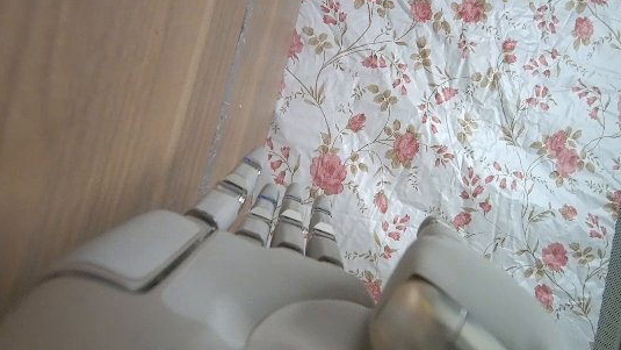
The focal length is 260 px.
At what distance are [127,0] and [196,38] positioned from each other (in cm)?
6.9

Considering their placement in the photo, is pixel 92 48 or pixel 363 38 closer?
pixel 92 48

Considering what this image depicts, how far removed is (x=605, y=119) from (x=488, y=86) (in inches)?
11.14

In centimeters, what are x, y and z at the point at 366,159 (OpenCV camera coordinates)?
(12.1, -2.9, 55.9)

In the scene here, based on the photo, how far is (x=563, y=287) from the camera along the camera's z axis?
0.553 m

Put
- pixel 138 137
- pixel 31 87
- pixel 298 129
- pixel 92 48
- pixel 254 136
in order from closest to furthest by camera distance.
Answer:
1. pixel 31 87
2. pixel 92 48
3. pixel 138 137
4. pixel 254 136
5. pixel 298 129

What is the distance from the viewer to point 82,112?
0.118 m

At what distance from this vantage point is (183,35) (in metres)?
0.179

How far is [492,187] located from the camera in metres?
0.558

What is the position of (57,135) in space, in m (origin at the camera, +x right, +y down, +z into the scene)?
(-0.104, -0.015, 0.109)

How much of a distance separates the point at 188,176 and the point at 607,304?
2.872ft

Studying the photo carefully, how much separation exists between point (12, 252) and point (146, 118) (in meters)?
0.086

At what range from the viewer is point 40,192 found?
0.106 m

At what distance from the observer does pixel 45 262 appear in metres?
0.115

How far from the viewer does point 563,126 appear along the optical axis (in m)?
0.579

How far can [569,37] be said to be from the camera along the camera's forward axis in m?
0.600

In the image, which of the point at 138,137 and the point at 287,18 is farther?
the point at 287,18

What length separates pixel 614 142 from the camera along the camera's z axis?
58.3 cm

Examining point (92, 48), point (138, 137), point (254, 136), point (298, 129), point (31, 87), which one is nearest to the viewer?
point (31, 87)

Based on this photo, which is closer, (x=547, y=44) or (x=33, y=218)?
(x=33, y=218)

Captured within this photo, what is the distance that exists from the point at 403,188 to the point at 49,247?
0.545 meters

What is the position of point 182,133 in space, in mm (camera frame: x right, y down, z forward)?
(-100, -30, 205)

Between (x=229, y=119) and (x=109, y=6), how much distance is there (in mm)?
179
